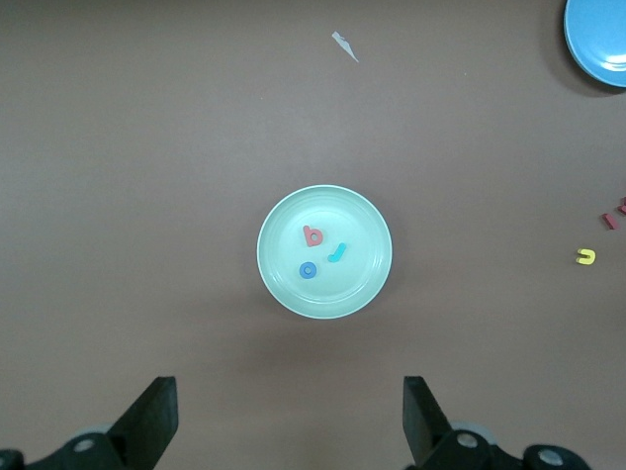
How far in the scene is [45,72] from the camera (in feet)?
1.822

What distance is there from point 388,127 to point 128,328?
50.1 cm

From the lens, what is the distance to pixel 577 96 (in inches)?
22.46

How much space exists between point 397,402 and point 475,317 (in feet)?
0.604

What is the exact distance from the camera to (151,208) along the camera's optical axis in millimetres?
575

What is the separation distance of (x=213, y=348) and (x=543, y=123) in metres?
0.611

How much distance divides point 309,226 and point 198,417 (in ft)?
1.155

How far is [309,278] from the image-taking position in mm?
580

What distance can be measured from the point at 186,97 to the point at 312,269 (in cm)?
31.3

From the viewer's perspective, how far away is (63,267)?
58.0cm

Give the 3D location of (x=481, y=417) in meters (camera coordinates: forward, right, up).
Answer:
(0.612, 0.273, -0.296)

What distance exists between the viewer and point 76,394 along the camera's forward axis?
59.8 cm

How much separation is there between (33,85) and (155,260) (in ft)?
1.005

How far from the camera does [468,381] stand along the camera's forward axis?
606 millimetres

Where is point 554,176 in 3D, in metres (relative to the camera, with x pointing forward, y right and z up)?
(0.580, 0.369, 0.089)

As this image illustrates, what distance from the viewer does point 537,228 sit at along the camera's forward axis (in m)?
0.587

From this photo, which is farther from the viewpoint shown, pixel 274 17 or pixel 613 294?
pixel 613 294

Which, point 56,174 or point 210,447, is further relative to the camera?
point 210,447

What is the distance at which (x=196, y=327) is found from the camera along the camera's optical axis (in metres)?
0.592

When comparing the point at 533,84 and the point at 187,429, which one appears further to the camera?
the point at 187,429

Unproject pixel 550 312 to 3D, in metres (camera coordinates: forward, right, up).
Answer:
(0.599, 0.376, -0.122)
